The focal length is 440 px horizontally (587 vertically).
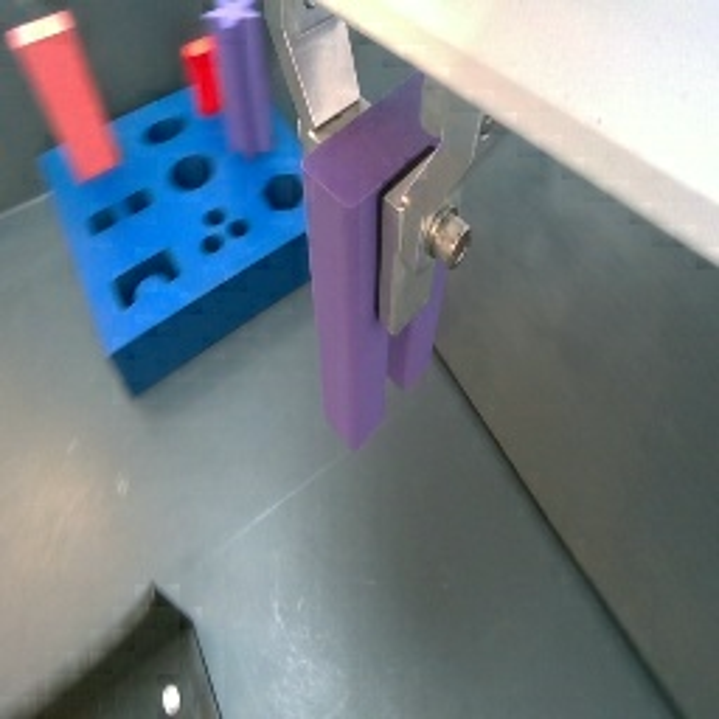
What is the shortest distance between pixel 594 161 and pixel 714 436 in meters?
0.28

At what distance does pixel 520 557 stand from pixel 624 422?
0.337 ft

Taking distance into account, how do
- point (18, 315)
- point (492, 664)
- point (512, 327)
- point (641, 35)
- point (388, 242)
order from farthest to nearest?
1. point (18, 315)
2. point (512, 327)
3. point (492, 664)
4. point (388, 242)
5. point (641, 35)

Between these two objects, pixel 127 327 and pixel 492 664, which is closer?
pixel 492 664

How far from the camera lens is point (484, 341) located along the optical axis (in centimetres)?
36.6

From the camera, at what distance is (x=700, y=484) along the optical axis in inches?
10.64

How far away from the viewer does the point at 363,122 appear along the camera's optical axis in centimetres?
12.4

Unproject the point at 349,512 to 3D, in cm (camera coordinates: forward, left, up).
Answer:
(33.8, 0.1, -8.9)

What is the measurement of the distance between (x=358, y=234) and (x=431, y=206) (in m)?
0.02

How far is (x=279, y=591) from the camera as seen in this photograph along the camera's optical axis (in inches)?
12.33

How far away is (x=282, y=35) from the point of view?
0.368 feet

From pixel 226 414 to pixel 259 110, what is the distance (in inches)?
8.68

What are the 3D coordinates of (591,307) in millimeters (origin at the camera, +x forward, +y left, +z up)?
(313, -172, 28)

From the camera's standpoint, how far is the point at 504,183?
1.168ft

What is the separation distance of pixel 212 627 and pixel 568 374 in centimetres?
28.9

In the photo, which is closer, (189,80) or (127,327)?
(127,327)

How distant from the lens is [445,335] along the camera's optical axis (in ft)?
1.28

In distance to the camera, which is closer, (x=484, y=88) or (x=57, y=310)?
(x=484, y=88)

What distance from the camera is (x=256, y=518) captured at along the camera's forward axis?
0.34 m

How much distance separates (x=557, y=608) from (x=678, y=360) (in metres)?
0.15

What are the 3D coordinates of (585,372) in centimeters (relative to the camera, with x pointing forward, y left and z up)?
(31.4, -16.9, -0.7)

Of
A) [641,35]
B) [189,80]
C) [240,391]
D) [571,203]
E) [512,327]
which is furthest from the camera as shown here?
[189,80]

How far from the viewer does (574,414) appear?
319 mm
